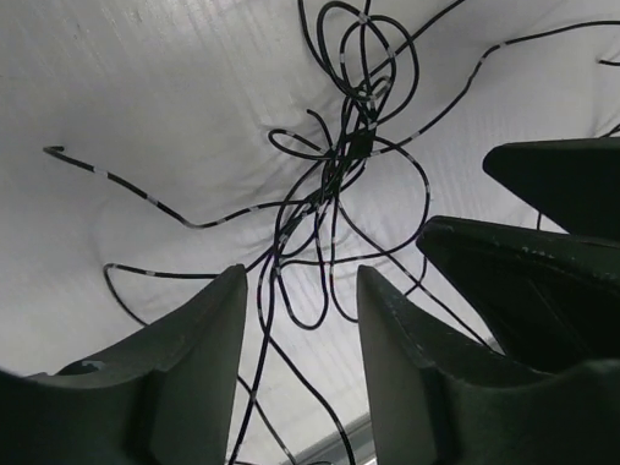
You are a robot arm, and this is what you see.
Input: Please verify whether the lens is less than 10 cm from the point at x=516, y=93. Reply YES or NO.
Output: NO
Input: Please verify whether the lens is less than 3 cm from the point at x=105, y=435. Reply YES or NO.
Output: NO
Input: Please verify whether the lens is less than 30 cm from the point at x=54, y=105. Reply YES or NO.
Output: YES
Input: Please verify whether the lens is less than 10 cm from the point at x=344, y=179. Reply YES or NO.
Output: NO
